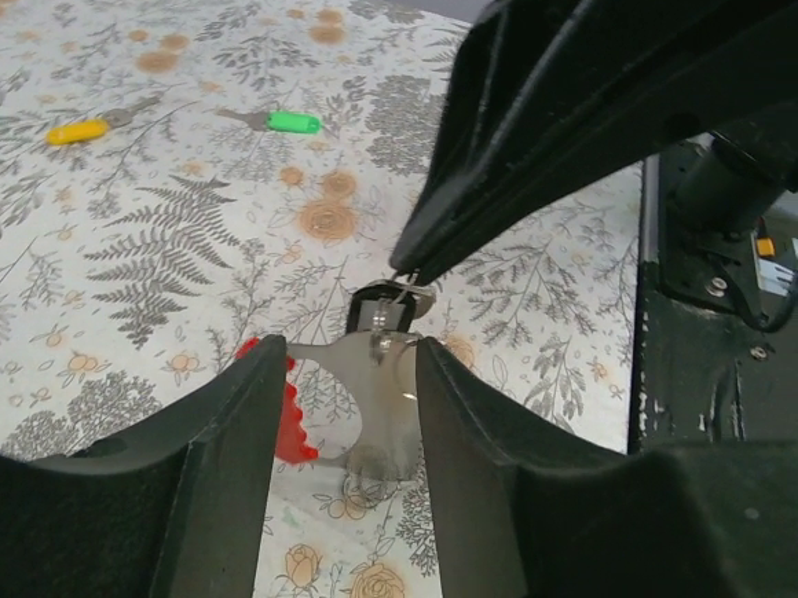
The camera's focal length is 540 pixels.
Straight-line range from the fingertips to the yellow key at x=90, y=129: 39.1 cm.
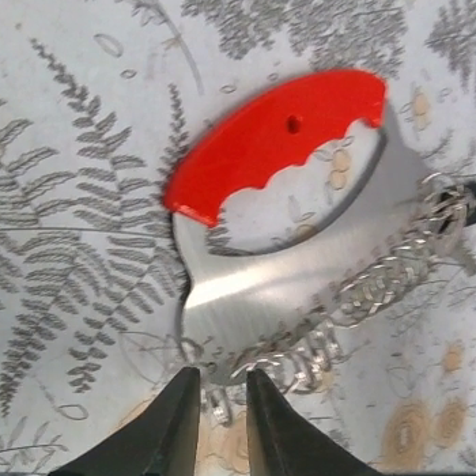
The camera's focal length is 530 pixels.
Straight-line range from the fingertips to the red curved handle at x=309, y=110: 10.8 cm.
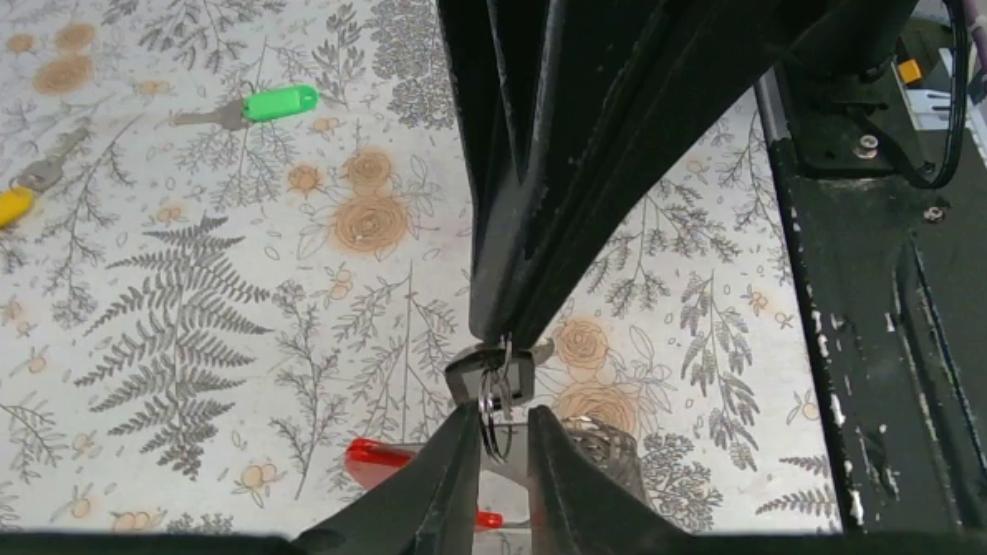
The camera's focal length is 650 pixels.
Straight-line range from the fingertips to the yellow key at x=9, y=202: 38.5 cm.
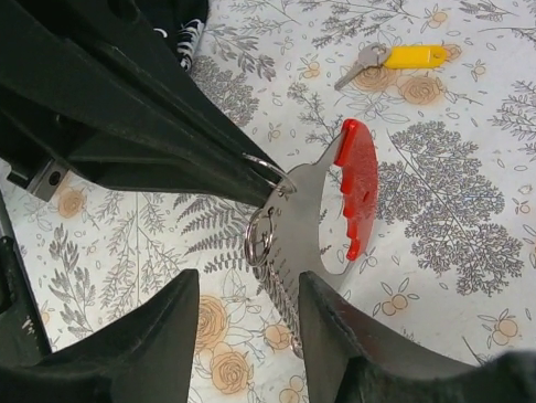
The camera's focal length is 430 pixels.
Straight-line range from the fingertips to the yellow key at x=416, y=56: 27.0 cm.
